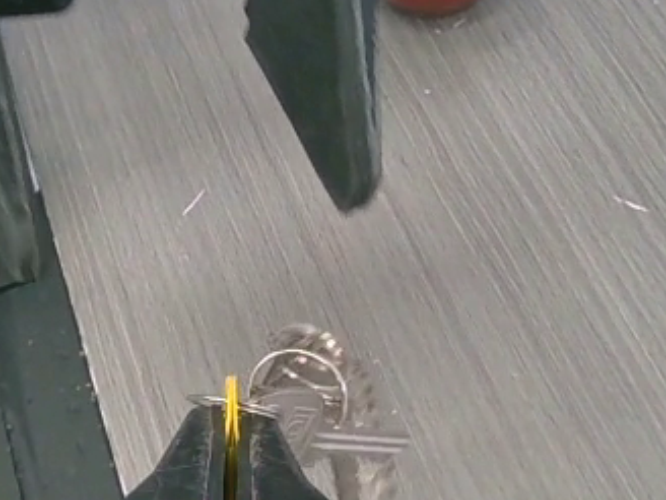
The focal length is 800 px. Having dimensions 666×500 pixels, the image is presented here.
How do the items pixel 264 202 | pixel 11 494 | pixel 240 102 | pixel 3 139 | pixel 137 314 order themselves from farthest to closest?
1. pixel 240 102
2. pixel 264 202
3. pixel 137 314
4. pixel 11 494
5. pixel 3 139

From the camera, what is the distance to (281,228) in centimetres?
54.1

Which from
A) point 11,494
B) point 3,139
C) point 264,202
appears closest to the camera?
point 3,139

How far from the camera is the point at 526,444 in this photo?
475 millimetres

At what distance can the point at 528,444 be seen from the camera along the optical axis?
18.68 inches

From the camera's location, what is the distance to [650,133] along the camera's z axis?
57.3cm

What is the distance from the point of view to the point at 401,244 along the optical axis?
0.535m

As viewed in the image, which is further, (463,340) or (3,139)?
(463,340)

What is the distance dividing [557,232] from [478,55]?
0.150m

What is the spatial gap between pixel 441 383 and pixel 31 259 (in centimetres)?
36.6

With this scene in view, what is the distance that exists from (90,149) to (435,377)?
29.3 centimetres

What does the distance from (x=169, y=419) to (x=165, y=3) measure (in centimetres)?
33.5

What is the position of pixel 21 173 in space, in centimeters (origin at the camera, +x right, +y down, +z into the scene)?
(-6.2, -1.5, 15.5)

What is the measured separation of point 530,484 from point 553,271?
139mm

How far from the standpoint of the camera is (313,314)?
512 mm

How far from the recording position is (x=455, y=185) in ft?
1.821

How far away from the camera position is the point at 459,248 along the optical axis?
0.533 metres

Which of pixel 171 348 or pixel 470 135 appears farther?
pixel 470 135

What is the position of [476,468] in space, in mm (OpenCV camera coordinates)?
(84, 129, 468)

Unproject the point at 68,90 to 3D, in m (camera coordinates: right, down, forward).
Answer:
(-0.200, -0.120, 0.597)

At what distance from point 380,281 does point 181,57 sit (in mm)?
235

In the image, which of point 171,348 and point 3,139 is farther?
point 171,348

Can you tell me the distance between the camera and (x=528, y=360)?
499 millimetres
